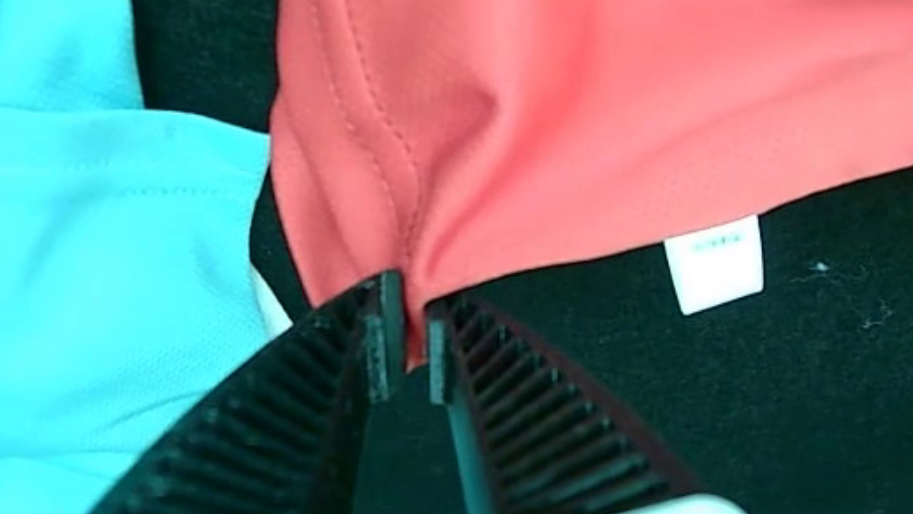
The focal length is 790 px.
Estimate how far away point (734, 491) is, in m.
0.249
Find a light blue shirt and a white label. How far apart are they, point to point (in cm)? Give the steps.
Light blue shirt: pixel (60, 254), depth ≈ 17.1 cm
White label: pixel (715, 261), depth ≈ 20.5 cm
Offset across the image ≈ 14.9 cm
Depth offset = 20.5 − 17.1 = 3.4 cm
Total distance = √(offset across the image² + depth offset²) = √(14.9² + 3.4²) = 15.3 cm
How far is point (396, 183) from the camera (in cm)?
15.3
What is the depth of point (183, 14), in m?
0.172
